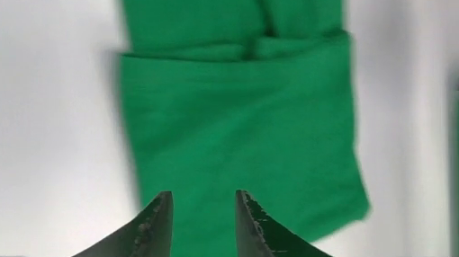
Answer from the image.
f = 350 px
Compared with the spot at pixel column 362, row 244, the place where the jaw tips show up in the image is higher.
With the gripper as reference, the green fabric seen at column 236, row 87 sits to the right.
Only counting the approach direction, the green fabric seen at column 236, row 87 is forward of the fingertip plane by 5.4 inches.
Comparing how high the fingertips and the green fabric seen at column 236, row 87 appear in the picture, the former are lower.
